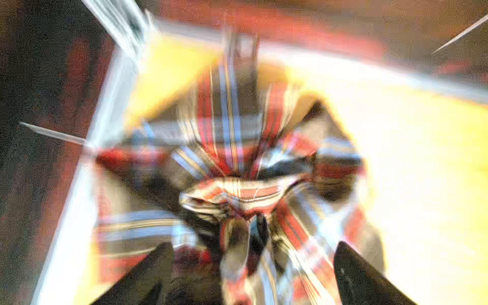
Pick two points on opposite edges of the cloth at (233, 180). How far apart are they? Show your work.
Real size ≈ 29.9 cm
Endpoints: (96, 183), (365, 178)
Apparent size = √((365 − 96)² + (183 − 178)²) = 269 px
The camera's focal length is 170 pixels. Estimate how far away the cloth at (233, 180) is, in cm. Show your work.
Distance from the camera = focal length × real size / apparent size = 170 × 29.9 / 269 = 18.9 cm
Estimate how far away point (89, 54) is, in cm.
22.6
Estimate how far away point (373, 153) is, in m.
0.241
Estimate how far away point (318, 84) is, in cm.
25.6
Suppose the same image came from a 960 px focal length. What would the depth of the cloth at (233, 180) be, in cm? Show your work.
Distance from the camera = focal length × real size / apparent size = 960 × 29.9 / 269 = 106.7 cm
